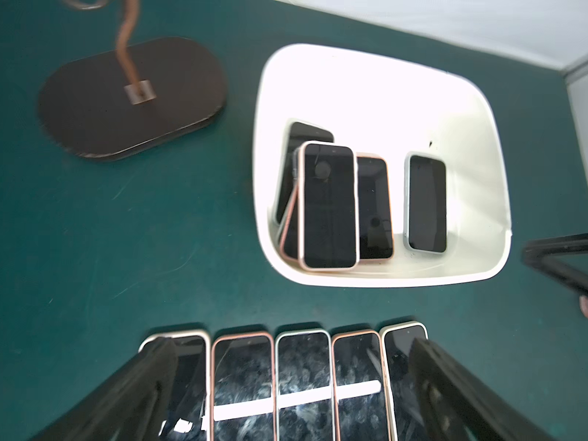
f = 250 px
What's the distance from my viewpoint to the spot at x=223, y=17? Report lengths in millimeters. 365 mm
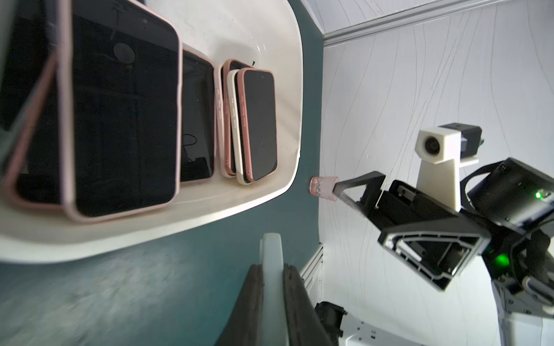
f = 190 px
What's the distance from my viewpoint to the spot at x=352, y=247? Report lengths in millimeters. 711 mm
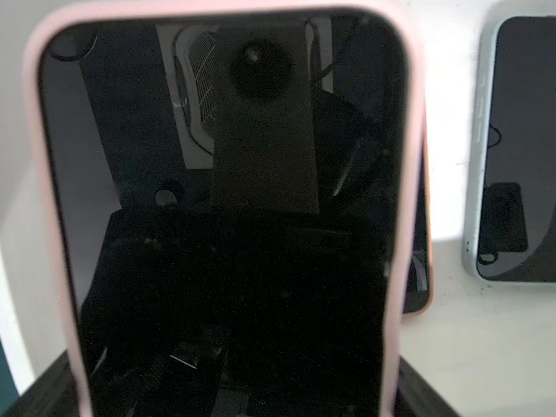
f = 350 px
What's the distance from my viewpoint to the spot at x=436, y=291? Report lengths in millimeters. 237 mm
